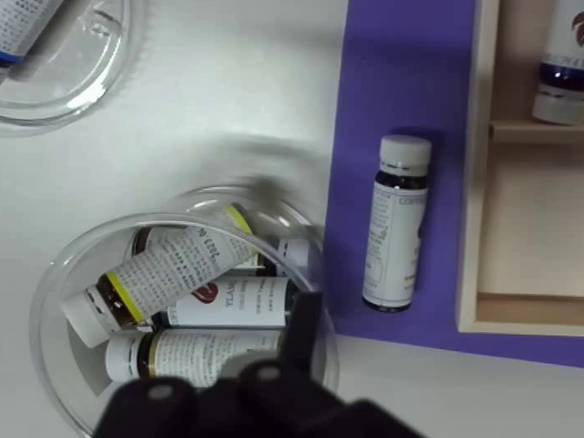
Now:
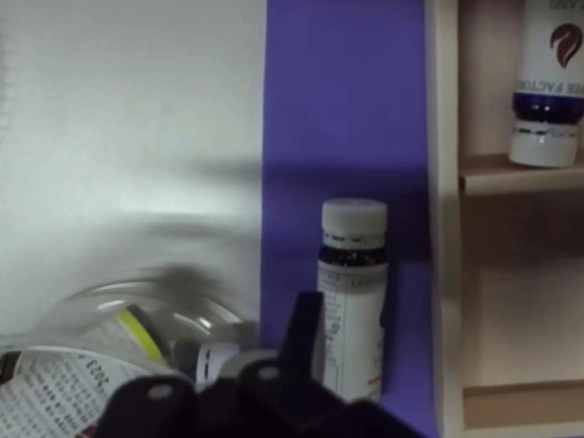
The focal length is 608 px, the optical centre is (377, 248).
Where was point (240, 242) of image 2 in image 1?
[315, 163]
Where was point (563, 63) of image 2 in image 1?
[581, 42]
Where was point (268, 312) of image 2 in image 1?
[331, 219]
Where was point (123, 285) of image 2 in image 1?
[224, 188]
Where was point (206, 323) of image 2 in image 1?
[285, 222]
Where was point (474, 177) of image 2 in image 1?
[502, 126]
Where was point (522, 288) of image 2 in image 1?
[533, 218]
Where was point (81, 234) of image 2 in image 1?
[196, 146]
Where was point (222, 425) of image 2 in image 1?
on the gripper
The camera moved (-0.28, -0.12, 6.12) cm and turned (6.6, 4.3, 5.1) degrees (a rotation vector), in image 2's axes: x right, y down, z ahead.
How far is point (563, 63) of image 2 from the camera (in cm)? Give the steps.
In image 1: (581, 42)
Lens distortion: small
With the camera's turn undone = (581, 42) rotated by (-6.6, -4.3, -5.1) degrees = (511, 107)
Parallax in x = 511 − 563 = -52 px
Pixels from centre = 511 − 377 = 134 px
Depth = (focal length × move right − pixels from centre × move ahead) ÷ parallax = (608 × (-0.28) − 134 × 6.12) ÷ (-52) = (-170.24 − 820.08) ÷ (-52) = -990.32 ÷ (-52) = 19.0 cm
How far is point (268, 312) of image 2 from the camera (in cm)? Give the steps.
In image 1: (331, 219)
Lens distortion: small
With the camera's turn undone = (331, 219) rotated by (-6.6, -4.3, -5.1) degrees = (285, 295)
Parallax in x = 285 − 268 = 17 px
Pixels from centre = 285 − 377 = -92 px
Depth = (focal length × move right − pixels from centre × move ahead) ÷ parallax = (608 × (-0.28) − (-92) × 6.12) ÷ 17 = (-170.24 − (-563.04)) ÷ 17 = 392.8 ÷ 17 = 23.1 cm
